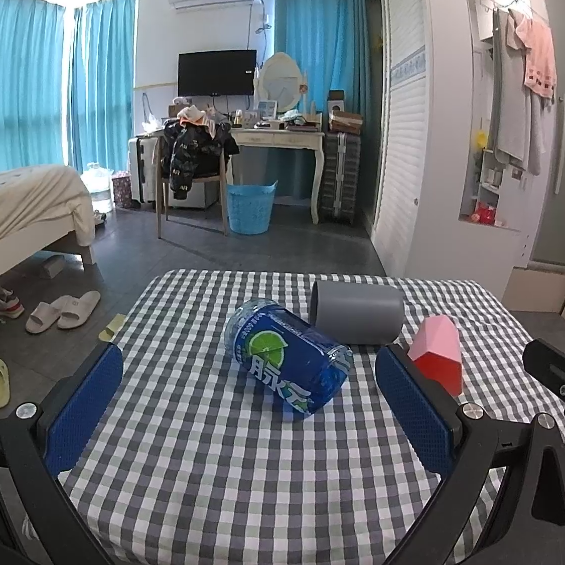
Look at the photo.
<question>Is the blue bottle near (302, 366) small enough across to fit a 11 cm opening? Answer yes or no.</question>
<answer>yes</answer>
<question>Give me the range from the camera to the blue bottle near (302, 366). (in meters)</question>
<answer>0.23 m</answer>
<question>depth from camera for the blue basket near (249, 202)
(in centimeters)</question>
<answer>198 cm</answer>
